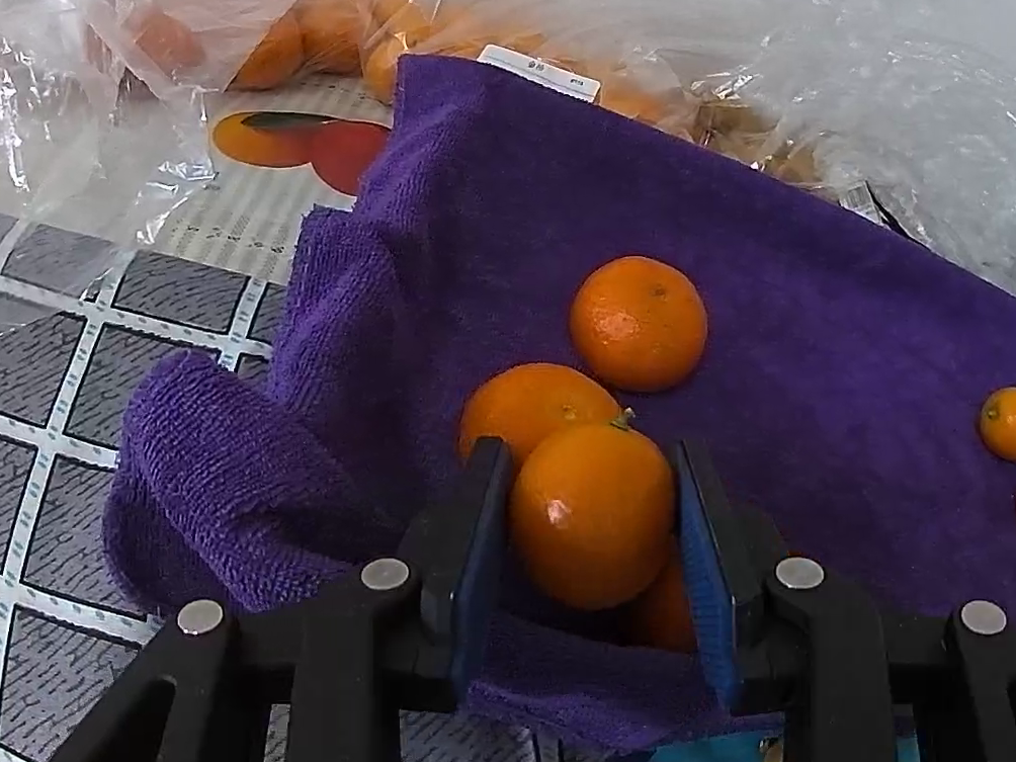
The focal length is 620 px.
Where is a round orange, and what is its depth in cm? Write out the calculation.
Pixel: (639, 323)
Opposite edges: (573, 302), (703, 346)
Span in pixels = sqrt((703 - 573)^2 + (346 - 302)^2) = 137 px
True span: about 4.0 cm
Depth = focal length * true span / span in pixels = 620 * 4.0 / 137 = 18.1 cm
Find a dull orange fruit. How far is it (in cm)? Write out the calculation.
Pixel: (531, 401)
Opposite edges: (458, 445), (590, 379)
Span in pixels = sqrt((590 - 458)^2 + (445 - 379)^2) = 148 px
True span: about 3.3 cm
Depth = focal length * true span / span in pixels = 620 * 3.3 / 148 = 13.8 cm
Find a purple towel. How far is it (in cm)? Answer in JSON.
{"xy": [852, 360], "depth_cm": 24.0}
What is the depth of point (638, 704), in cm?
9.5
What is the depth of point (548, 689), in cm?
9.3
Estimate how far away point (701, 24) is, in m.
0.30
